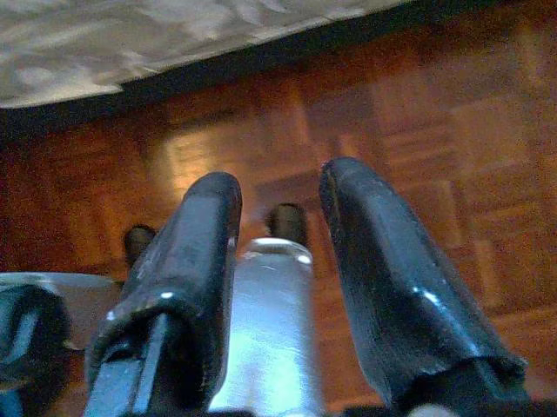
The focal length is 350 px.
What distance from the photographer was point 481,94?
64.7cm

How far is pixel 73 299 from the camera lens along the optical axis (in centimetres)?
37.3

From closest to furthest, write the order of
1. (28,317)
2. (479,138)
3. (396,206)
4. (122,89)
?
(396,206) < (28,317) < (122,89) < (479,138)

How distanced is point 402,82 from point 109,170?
59.9 cm

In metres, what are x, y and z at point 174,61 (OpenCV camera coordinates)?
(-0.138, -0.199, 0.473)

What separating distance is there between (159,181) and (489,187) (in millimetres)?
649

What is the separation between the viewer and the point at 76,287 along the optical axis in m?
0.39

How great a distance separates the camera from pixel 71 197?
2.328 ft

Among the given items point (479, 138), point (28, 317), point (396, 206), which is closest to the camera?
point (396, 206)

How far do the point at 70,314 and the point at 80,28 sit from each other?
30.1cm

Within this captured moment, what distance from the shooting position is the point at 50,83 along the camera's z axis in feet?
1.46

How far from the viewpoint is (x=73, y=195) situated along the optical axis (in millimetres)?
709

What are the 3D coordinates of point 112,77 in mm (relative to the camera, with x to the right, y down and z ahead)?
(-222, -176, 472)

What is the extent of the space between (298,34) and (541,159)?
1.704 feet

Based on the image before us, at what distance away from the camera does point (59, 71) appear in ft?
1.41

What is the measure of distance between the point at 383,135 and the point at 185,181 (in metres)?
0.40

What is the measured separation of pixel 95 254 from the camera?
71.7cm

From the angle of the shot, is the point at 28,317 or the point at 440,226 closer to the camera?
the point at 28,317

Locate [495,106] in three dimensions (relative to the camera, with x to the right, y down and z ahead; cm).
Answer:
(41.8, -19.0, 64.9)

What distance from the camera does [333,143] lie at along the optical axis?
669 mm

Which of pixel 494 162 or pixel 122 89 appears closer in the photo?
pixel 122 89

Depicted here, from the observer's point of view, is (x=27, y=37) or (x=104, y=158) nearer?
(x=27, y=37)

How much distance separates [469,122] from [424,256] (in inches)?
27.91
